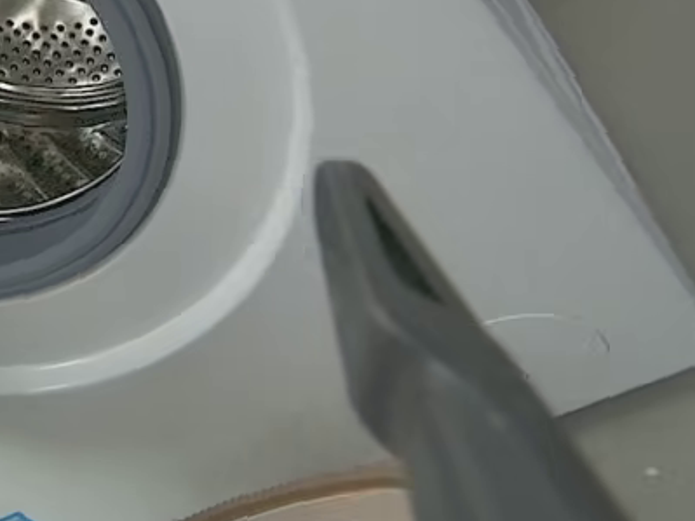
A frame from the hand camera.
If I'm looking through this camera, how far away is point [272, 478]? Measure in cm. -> ~70 centimeters
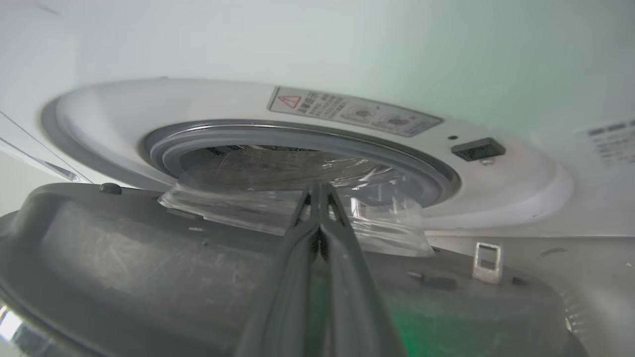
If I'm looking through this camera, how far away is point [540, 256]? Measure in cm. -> ~46 centimeters
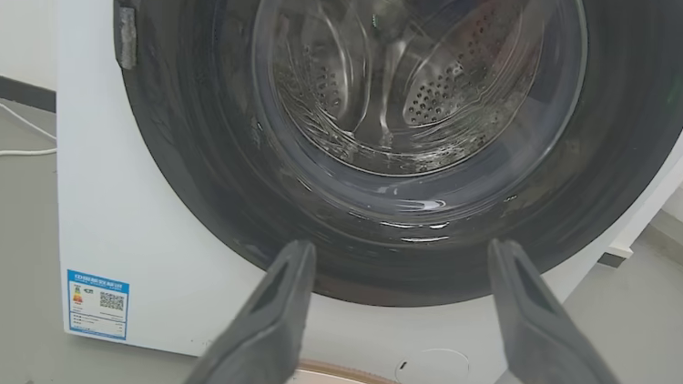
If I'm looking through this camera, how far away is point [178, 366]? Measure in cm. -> ~63 centimeters
